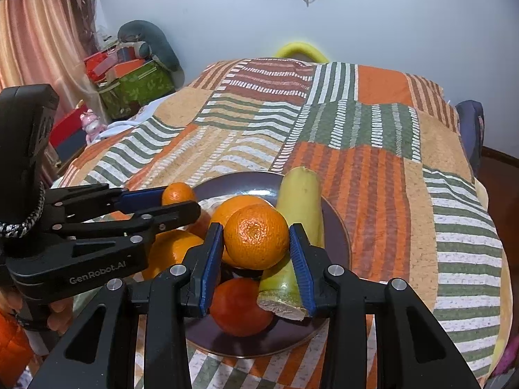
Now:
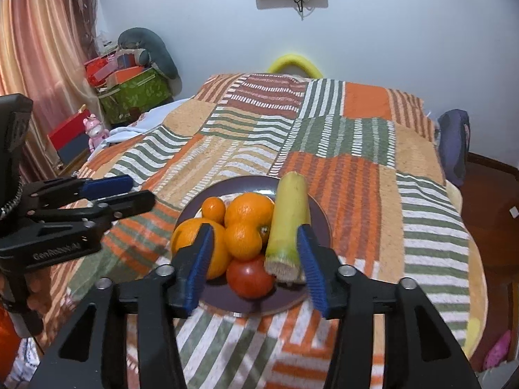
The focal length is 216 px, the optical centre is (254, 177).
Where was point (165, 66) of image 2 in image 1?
[166, 58]
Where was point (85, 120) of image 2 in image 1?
[82, 116]
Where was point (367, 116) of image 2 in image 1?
[385, 102]
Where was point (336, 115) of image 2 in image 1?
[350, 100]
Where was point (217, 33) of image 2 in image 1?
[219, 22]
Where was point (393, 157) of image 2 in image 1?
[418, 148]
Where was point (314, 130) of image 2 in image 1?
[325, 117]
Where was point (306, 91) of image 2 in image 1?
[314, 75]
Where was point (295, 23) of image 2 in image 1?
[299, 9]
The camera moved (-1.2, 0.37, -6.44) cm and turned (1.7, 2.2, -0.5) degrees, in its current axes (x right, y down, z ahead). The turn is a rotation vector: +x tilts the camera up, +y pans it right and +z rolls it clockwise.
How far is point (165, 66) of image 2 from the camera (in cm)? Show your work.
Match in image 1: (166, 58)
Lens distortion: too large to triangulate
Depth by eye ~ 135.0 cm
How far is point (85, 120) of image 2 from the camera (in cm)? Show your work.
Match in image 1: (82, 116)
Lens distortion: too large to triangulate
Depth by eye ~ 79.6 cm
